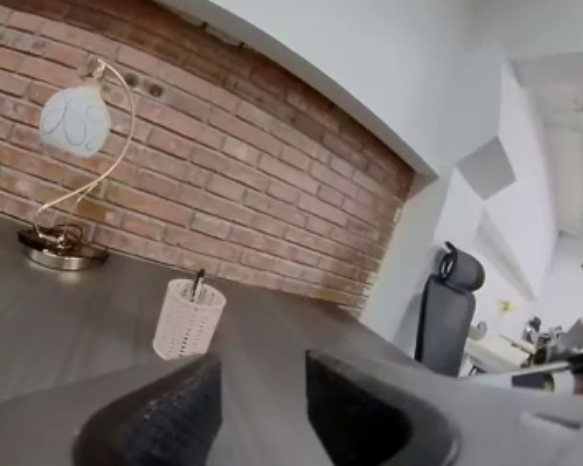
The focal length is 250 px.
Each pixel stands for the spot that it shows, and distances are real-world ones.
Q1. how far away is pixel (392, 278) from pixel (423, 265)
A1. 0.150 meters

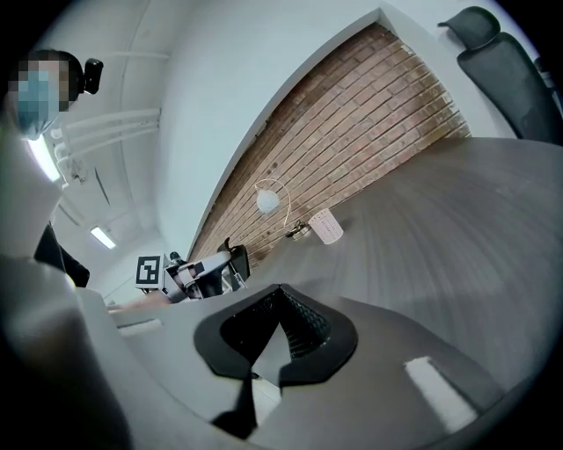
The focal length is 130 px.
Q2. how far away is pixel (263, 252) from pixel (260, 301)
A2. 1.269 meters

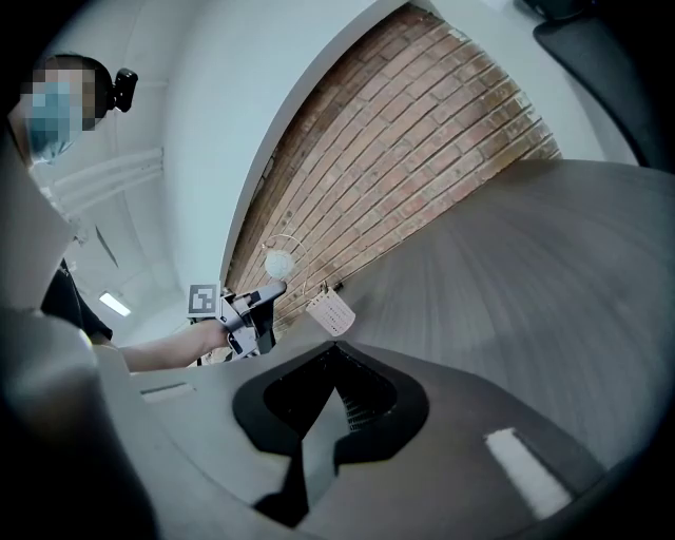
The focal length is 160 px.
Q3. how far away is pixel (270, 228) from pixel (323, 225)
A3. 0.363 meters

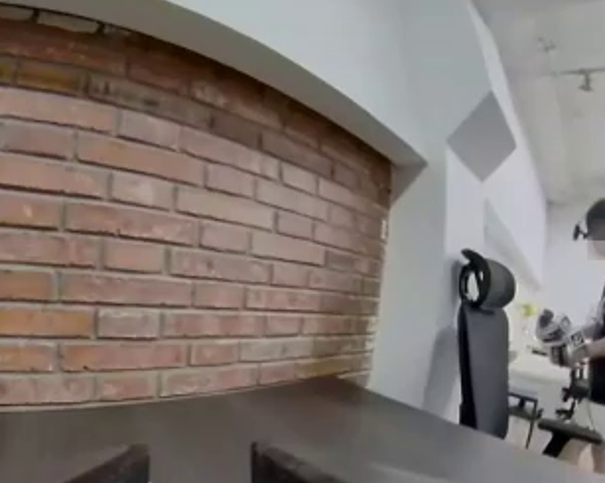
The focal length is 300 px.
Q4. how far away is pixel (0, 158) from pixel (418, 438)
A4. 0.843 meters

